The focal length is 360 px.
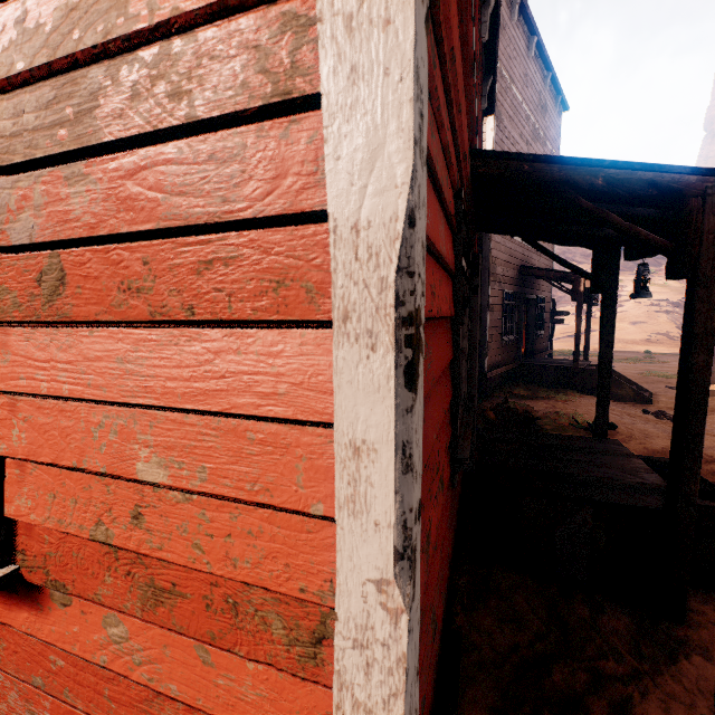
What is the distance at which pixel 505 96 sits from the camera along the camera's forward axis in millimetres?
9758

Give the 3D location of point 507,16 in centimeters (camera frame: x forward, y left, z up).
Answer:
(949, -399, 906)

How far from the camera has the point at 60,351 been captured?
102 cm

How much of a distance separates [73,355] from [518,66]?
13880 millimetres

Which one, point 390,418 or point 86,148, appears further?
point 86,148

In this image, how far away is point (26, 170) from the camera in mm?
988

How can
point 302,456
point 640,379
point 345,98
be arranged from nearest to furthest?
point 345,98
point 302,456
point 640,379

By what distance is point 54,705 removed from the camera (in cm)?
125

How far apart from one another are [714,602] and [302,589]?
4550 mm

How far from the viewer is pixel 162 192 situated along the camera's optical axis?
0.83 meters

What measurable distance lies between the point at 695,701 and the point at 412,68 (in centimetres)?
406

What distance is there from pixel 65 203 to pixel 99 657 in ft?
4.42

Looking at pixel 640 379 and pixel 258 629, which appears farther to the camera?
pixel 640 379

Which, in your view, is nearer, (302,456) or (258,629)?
(302,456)

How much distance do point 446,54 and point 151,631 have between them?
2065mm

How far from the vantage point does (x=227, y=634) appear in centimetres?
92

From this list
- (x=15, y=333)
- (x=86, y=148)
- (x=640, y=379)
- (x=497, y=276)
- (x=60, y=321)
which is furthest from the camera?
(x=640, y=379)

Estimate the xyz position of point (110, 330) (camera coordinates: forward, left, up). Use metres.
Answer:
(0.96, 0.66, 0.07)

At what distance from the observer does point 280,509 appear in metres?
0.83

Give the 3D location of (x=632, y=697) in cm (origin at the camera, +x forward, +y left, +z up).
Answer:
(247, -190, -235)

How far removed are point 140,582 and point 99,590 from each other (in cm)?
17

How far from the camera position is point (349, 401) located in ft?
2.34

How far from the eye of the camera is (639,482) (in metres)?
3.67
